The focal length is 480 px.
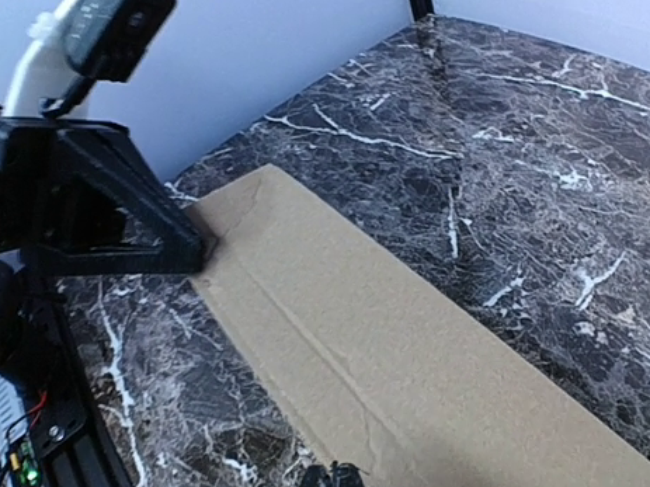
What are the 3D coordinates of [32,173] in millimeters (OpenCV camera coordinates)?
(-122, -29, 174)

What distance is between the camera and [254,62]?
648 mm

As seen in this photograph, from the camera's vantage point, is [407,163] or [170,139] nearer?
[407,163]

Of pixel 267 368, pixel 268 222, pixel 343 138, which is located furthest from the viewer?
pixel 343 138

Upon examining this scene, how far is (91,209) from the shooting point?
19.6 centimetres

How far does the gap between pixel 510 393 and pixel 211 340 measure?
0.319 metres

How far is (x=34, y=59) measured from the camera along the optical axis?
0.174m

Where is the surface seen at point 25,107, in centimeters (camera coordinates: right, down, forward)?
(-13.4, -6.1, 18.1)

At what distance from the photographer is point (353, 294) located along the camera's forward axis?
0.543 ft

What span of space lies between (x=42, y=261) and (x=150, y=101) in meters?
0.453

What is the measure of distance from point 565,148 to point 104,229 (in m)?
0.422

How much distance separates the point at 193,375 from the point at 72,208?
0.234 metres

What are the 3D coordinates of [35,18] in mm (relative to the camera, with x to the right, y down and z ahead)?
(-339, -261, 451)

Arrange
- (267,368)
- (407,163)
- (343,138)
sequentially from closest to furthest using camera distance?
(267,368) → (407,163) → (343,138)

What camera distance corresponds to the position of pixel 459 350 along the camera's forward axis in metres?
0.140

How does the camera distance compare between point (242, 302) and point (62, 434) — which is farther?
point (62, 434)

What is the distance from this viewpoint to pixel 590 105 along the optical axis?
1.533ft

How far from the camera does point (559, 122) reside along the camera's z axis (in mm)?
463

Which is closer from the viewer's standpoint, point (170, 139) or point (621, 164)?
point (621, 164)

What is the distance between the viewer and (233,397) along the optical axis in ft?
1.175

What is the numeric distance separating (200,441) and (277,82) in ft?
1.711

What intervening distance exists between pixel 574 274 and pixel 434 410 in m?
0.271

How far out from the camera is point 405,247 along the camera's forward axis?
1.354 feet
